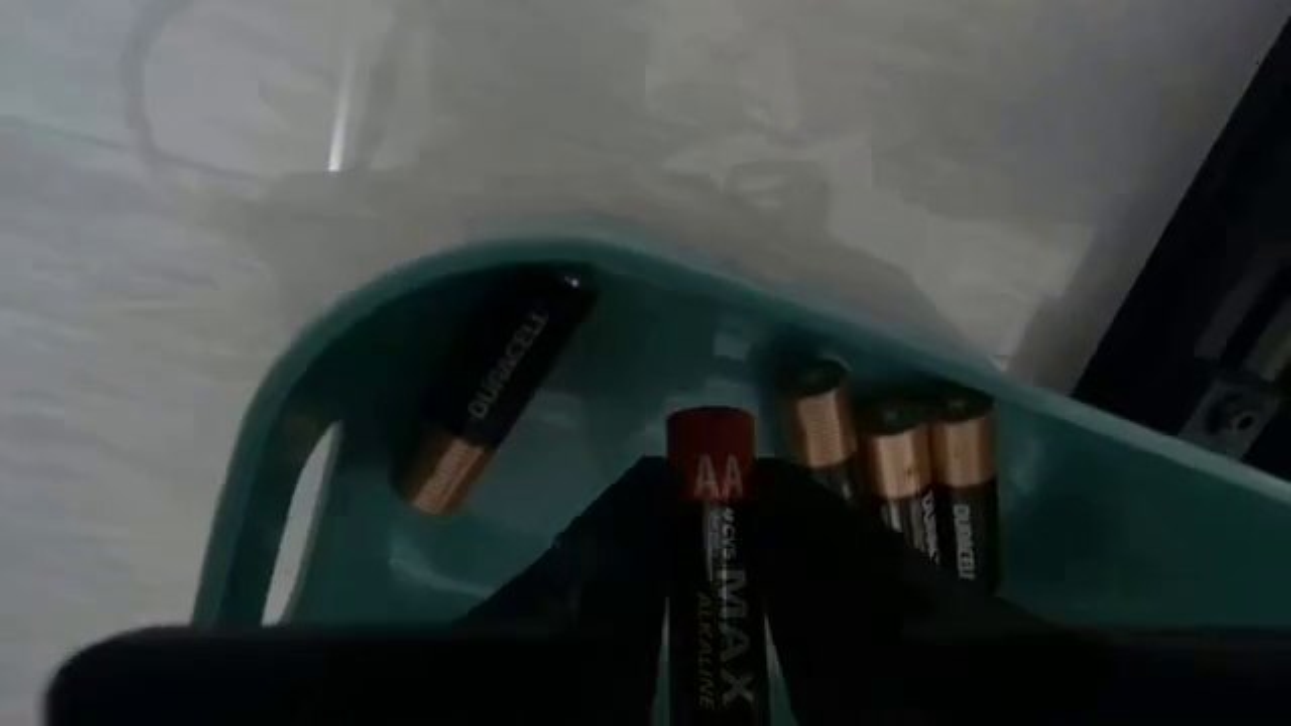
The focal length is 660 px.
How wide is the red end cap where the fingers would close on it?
0.5 inches.
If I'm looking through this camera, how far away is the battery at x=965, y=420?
5.0 inches.
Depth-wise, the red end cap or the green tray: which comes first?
The red end cap.
